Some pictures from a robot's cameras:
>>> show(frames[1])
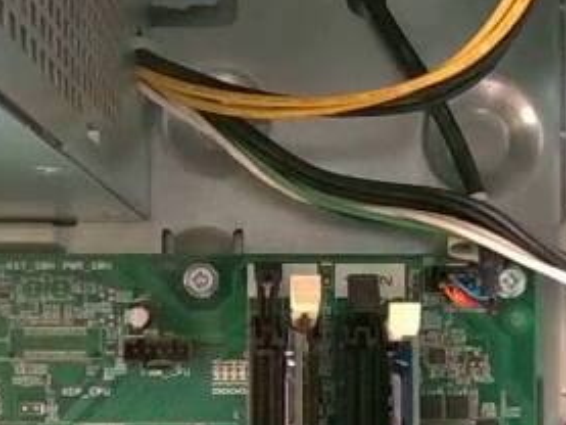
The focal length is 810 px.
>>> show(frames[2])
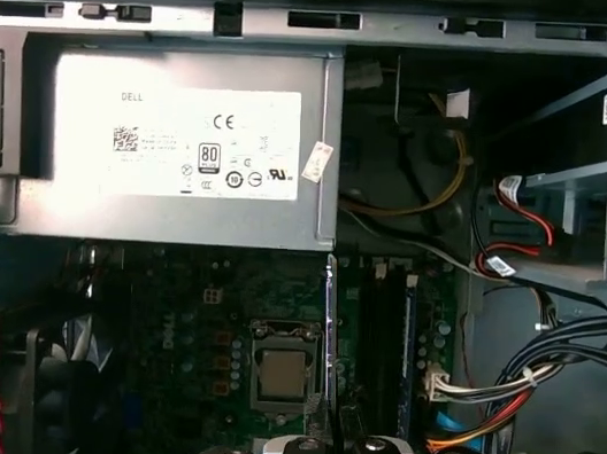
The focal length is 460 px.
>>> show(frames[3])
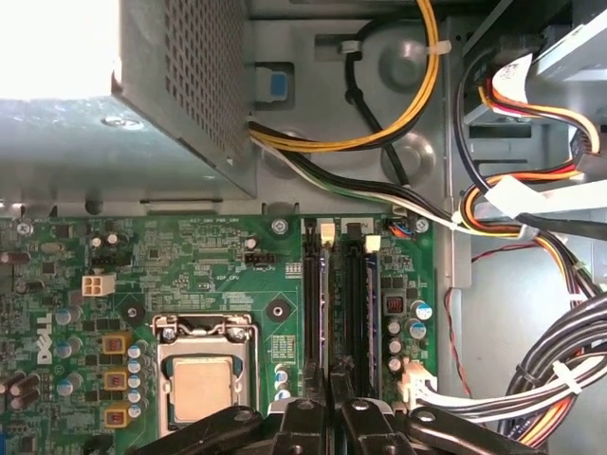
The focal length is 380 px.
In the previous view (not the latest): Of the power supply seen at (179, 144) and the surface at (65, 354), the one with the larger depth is the surface at (65, 354).
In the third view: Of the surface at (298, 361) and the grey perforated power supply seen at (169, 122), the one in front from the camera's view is the grey perforated power supply seen at (169, 122).
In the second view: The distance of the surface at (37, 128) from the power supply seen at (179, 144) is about 57 millimetres.
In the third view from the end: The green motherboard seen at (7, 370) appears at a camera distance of 184 millimetres.
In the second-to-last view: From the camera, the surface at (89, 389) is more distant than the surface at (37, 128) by 52 millimetres.
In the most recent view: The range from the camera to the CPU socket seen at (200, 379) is 186 millimetres.
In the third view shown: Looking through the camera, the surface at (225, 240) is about 193 millimetres away.
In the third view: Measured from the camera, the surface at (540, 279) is 206 millimetres away.
